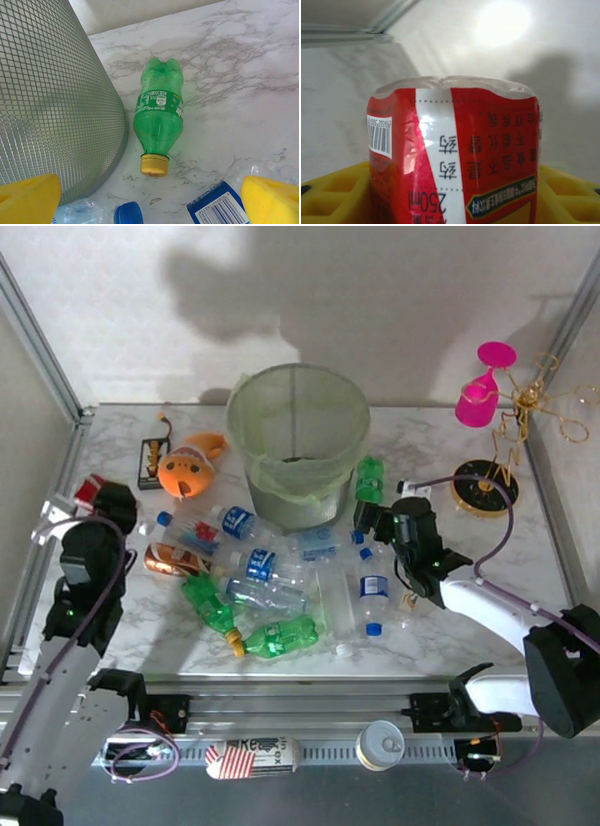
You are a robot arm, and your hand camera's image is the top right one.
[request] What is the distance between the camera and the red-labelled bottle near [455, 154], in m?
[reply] 0.050 meters
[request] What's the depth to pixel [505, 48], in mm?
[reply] 498 millimeters
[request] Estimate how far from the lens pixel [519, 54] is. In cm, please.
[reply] 49.2 centimeters
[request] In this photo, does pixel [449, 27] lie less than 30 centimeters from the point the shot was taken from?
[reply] no
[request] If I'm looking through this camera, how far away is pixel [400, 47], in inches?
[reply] 23.0 inches
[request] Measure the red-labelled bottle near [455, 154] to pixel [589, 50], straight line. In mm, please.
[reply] 538 millimeters
